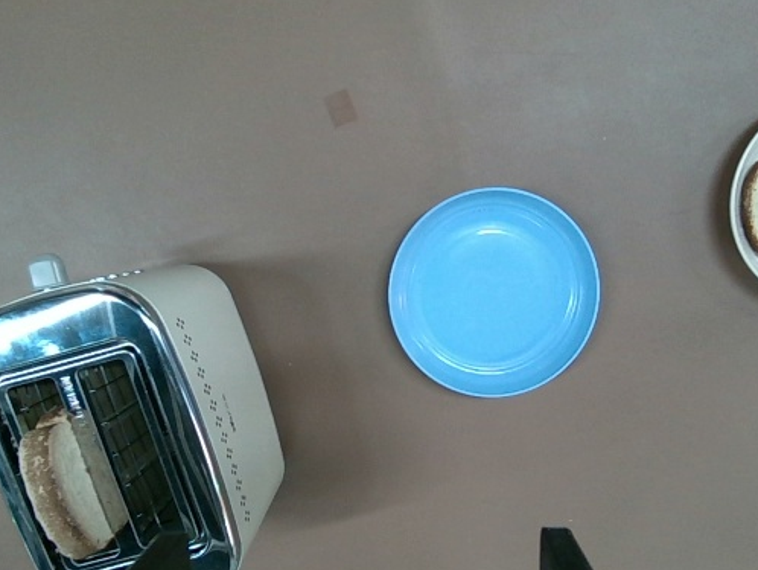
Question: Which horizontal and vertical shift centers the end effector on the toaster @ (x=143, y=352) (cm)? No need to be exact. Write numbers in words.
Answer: left seventeen centimetres / up two centimetres

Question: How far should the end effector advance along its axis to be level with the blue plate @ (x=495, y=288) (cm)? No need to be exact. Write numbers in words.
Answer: forty-one centimetres

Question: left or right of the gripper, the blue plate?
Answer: right

